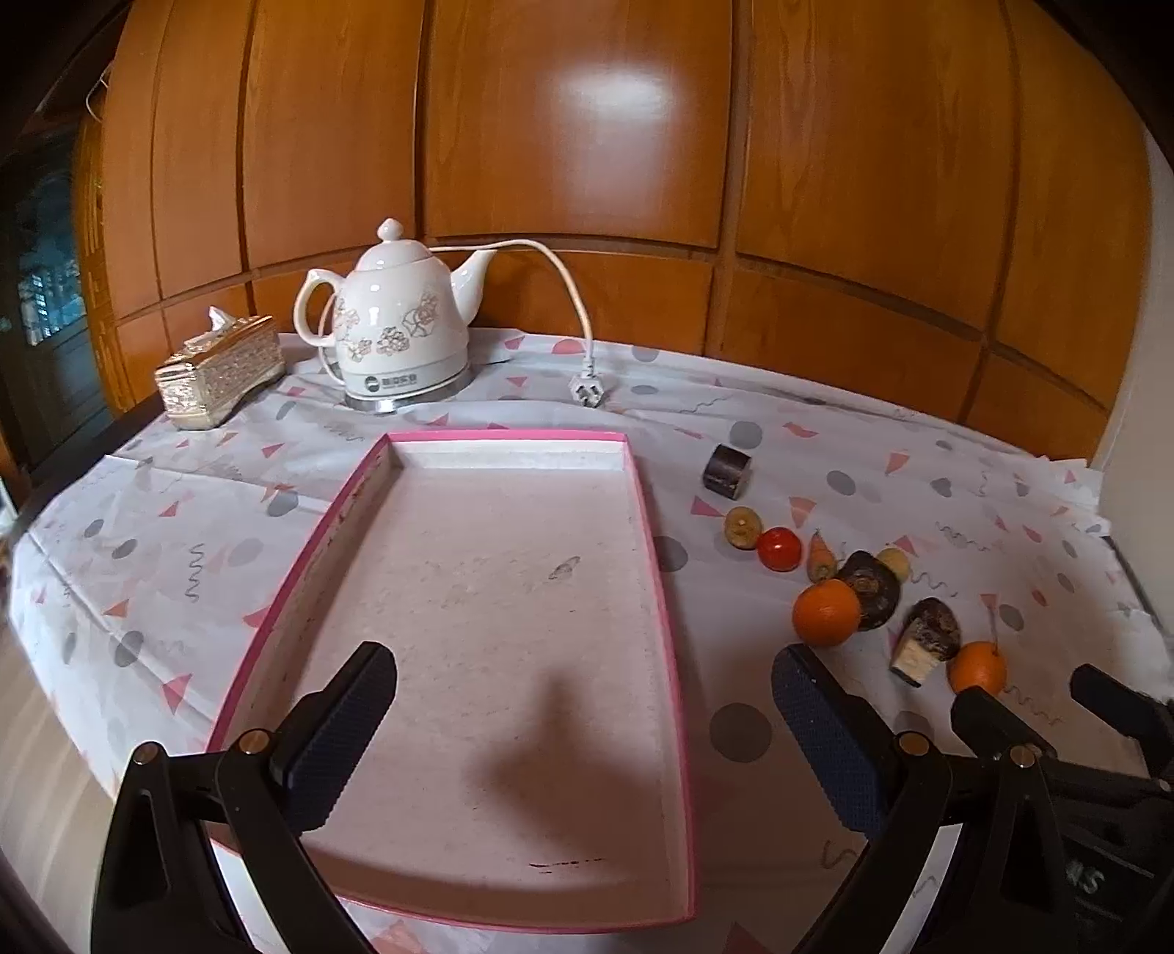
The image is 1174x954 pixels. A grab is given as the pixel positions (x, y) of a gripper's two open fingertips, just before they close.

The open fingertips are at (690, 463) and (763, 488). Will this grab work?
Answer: Yes

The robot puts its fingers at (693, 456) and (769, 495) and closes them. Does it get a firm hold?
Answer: Yes

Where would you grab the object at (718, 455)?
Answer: [[682, 469], [768, 484]]

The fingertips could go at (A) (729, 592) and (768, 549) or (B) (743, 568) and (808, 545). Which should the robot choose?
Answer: B

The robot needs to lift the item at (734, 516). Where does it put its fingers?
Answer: [[712, 553], [807, 539]]

